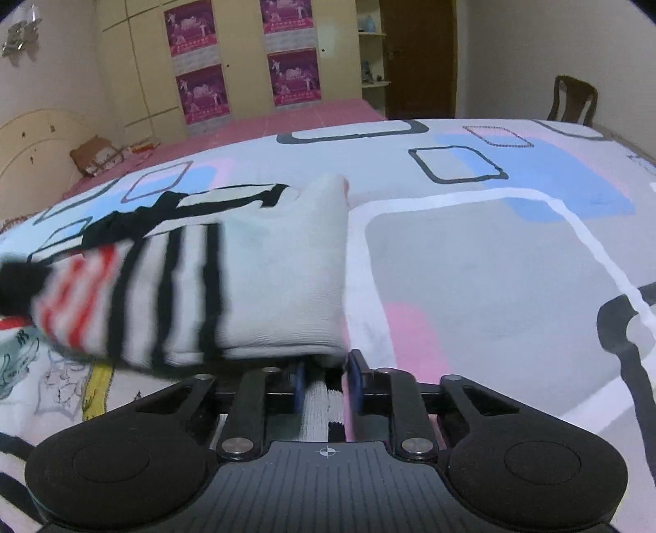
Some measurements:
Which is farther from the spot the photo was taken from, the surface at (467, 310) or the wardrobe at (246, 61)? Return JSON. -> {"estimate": "wardrobe at (246, 61)"}
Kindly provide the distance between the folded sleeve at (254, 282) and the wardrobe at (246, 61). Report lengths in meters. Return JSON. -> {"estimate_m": 2.488}
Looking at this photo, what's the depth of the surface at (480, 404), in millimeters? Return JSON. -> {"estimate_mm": 76}
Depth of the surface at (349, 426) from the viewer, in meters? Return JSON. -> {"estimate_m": 0.131}
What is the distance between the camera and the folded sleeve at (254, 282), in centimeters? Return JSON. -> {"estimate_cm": 16.6}
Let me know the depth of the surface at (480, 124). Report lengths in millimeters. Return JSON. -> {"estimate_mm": 532}
